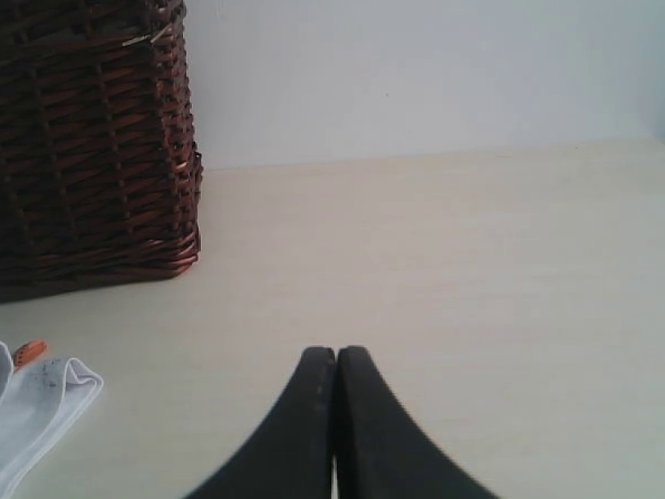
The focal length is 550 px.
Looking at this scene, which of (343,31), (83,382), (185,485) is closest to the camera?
(185,485)

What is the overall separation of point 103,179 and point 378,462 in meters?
0.41

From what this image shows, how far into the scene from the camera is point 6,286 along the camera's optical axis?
0.46 metres

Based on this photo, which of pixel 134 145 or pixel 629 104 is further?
pixel 629 104

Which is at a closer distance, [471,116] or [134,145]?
[134,145]

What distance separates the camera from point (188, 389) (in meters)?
0.37

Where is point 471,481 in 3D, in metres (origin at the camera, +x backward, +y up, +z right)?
(-0.071, -0.029, 0.018)

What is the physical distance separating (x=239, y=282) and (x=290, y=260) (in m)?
0.05

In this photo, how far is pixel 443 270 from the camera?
1.539 feet

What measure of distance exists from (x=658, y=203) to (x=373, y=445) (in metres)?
0.57

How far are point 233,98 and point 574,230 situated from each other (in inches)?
15.27

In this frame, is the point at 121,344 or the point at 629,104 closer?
the point at 121,344

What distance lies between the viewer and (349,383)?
9.8 centimetres

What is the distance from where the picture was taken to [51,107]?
0.39m

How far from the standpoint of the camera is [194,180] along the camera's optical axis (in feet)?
1.90

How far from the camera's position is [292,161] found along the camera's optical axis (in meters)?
0.68

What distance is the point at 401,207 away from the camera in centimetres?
56.8

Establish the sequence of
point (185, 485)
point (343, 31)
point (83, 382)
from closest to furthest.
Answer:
point (185, 485) < point (83, 382) < point (343, 31)

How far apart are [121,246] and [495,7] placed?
0.45 m

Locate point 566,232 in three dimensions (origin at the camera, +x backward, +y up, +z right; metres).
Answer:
(-0.509, 0.016, 0.215)

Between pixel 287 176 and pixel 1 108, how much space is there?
31.6 cm

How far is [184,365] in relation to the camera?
1.287 ft

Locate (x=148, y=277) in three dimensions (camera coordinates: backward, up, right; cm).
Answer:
(-47.9, -2.4, -15.9)
